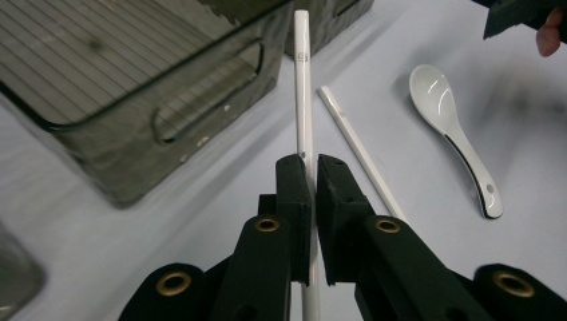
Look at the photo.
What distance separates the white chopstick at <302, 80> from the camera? ~12.2 cm
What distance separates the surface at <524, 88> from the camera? ~29.6 cm
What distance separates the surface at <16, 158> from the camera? ~17.3 cm
